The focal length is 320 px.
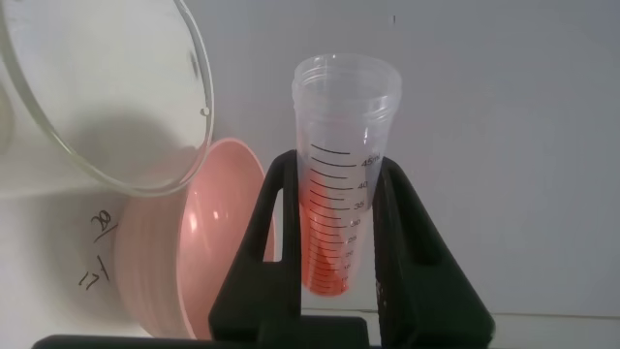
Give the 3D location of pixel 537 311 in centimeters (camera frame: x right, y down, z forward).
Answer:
(25.9, 15.1, 35.1)

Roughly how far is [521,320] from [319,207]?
14.76 inches

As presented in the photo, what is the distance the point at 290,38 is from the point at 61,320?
0.261 meters

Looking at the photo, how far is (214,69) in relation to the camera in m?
0.306

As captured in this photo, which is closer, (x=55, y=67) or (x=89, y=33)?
(x=55, y=67)

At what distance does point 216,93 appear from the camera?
315 mm

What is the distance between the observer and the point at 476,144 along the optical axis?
0.961 feet

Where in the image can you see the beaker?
[107, 97]

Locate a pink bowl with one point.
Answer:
(194, 257)

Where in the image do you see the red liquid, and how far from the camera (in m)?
(329, 246), 0.126 m

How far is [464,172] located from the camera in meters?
0.304

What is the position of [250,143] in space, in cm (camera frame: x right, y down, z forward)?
(-6.0, -3.6, 33.0)

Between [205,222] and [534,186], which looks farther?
[534,186]

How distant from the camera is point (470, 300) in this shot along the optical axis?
0.069 metres

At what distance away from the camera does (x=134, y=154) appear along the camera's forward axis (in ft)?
0.739

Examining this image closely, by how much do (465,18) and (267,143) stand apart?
208 mm

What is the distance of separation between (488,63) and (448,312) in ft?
0.874

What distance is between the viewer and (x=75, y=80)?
0.599 ft

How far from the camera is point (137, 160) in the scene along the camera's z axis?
0.228 m

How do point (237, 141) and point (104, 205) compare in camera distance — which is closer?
point (104, 205)
